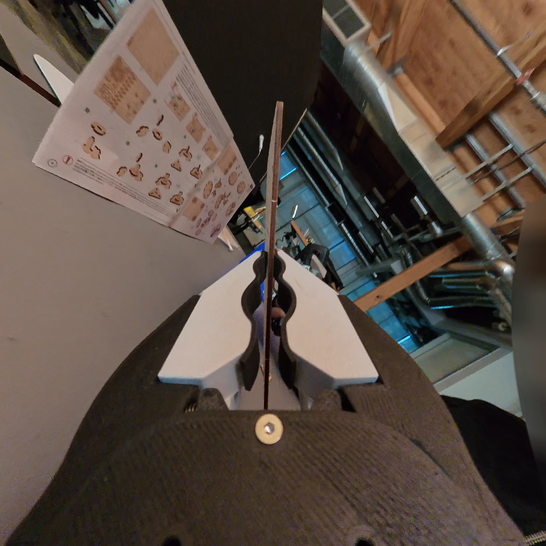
the spot at pixel (16, 446)/the spot at pixel (120, 230) farther from lens: the spot at pixel (120, 230)
the spot at pixel (43, 261) z distance from camera: 14.1cm
viewer distance to the spot at pixel (5, 527): 7.6cm
dist the spot at pixel (120, 230) to the spot at pixel (431, 19): 387.6cm
distance camera to the spot at pixel (394, 462): 4.5cm
the spot at pixel (431, 19) z-depth: 241.6cm
